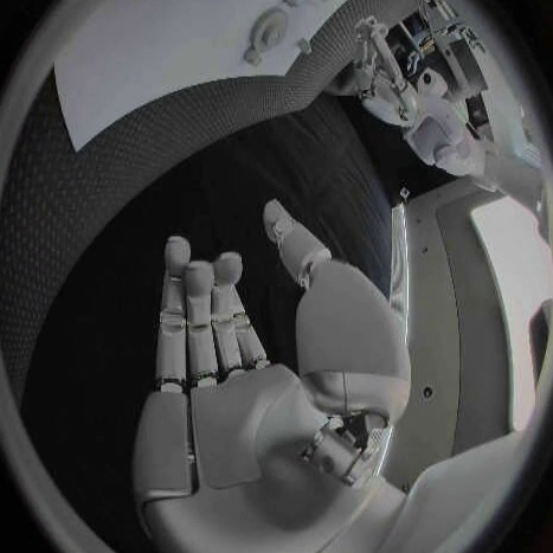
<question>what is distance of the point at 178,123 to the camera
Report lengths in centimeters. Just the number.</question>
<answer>15.8</answer>
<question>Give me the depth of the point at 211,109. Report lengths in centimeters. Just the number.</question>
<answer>20.4</answer>
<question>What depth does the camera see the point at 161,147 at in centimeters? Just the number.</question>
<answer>16.6</answer>
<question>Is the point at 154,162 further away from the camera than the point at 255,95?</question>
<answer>no</answer>
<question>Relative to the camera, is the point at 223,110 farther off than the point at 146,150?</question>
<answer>yes</answer>
